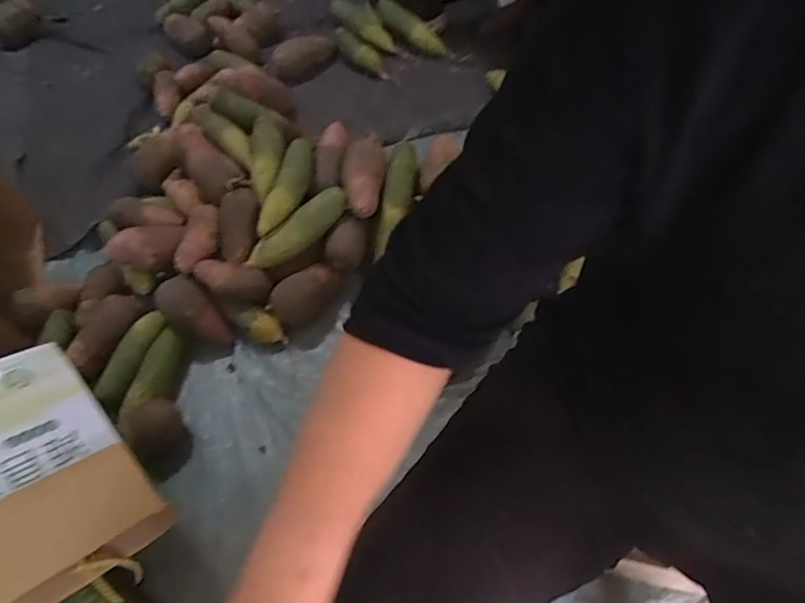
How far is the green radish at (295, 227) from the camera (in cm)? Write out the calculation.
Edges: (252, 267), (344, 191)
True size ≈ 20.4 cm
Size in the image = √((344 - 252)² + (267 - 191)²) = 119 px
Focal length ≈ 470 px
Distance from the camera = focal length · true size / size in the image = 470 · 20.4 / 119 = 80.6 cm
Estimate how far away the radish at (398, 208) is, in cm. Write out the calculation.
Edges: (403, 141), (377, 260)
True size ≈ 21.7 cm
Size in the image = √((403 - 377)² + (260 - 141)²) = 122 px
Distance from the camera = focal length · true size / size in the image = 470 · 21.7 / 122 = 83.6 cm
